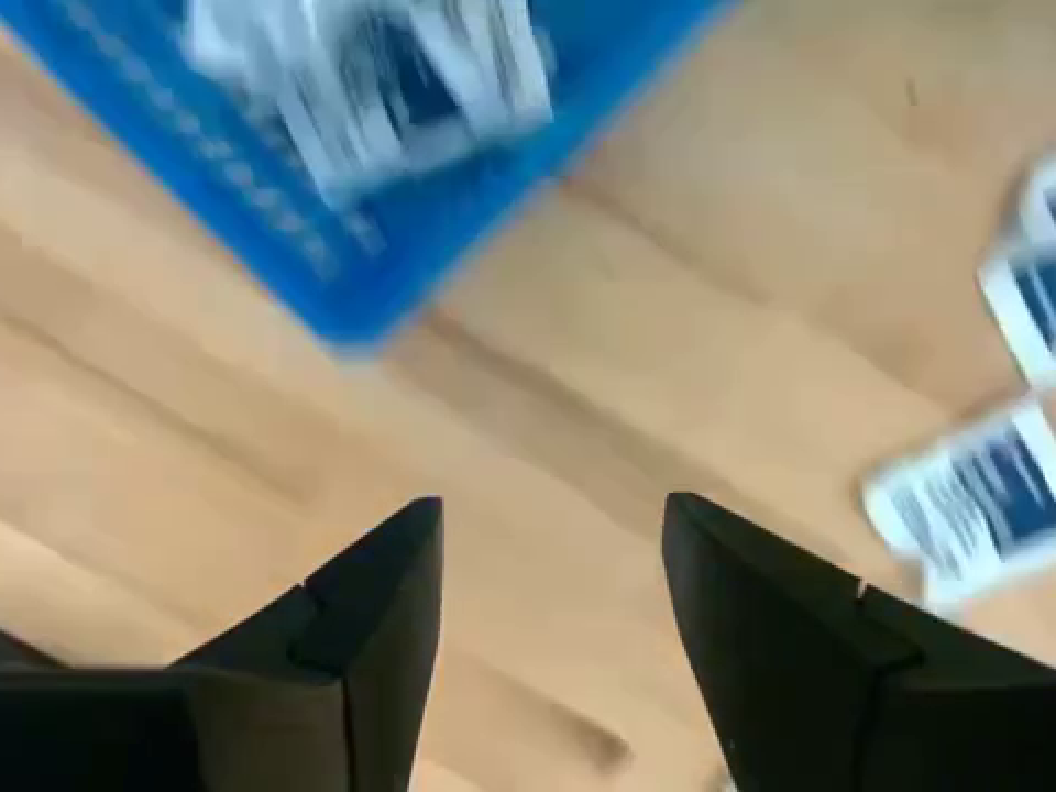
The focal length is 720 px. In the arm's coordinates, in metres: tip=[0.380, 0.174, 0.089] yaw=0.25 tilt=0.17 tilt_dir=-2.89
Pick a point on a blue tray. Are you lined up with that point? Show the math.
Blue tray: pixel (350, 265)
Where the gripper would land: (578, 352)
Gap right in the image ≈ -0.048 m
Gap up in the image ≈ 0.029 m
Image right, in the arm's axes = (cos(yaw), sin(yaw)) = (cos(0.25), sin(0.25)) = (0.969, 0.247)
Image up, in the arm's axes = (-sin(yaw), cos(yaw)) = (-0.247, 0.969)
Move = gap right * image right + gap up * image up = -0.048 * (0.969, 0.247) + 0.029 * (-0.247, 0.969) = (-0.054, 0.016) m
Goal = tip + move = (0.380, 0.174) + (-0.054, 0.016) = (0.326, 0.190) m
Length of the move = sqrt((-0.054)^2 + 0.016^2) = 0.056 m
Lined up (within 0.02 m)? 0.056 >= 0.02, so no
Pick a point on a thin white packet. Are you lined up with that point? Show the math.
Thin white packet: pixel (980, 513)
Where the gripper would land: (578, 352)
Gap right in the image ≈ 0.110 m
Gap up in the image ≈ -0.039 m
Image right, in the arm's axes = (cos(yaw), sin(yaw)) = (cos(0.25), sin(0.25)) = (0.969, 0.247)
Image up, in the arm's axes = (-sin(yaw), cos(yaw)) = (-0.247, 0.969)
Move = gap right * image right + gap up * image up = 0.110 * (0.969, 0.247) + (-0.039) * (-0.247, 0.969) = (0.116, -0.011) m
Goal = tip + move = (0.380, 0.174) + (0.116, -0.011) = (0.496, 0.163) m
Length of the move = sqrt(0.116^2 + (-0.011)^2) = 0.117 m
Lined up (within 0.02 m)? 0.117 >= 0.02, so no
